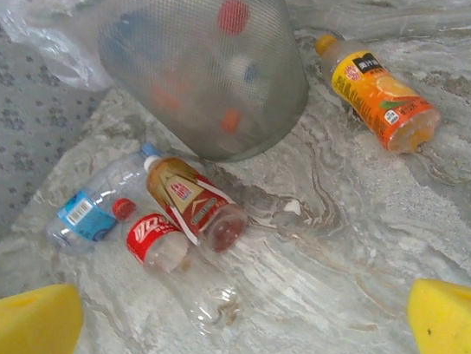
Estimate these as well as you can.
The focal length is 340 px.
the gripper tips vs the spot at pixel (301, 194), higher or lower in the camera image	lower
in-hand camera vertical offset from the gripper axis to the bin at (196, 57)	up: 3.1 cm
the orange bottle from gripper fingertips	32.6 cm
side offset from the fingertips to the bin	left: 4.3 cm
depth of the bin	32.7 cm
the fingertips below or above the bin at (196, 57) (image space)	below
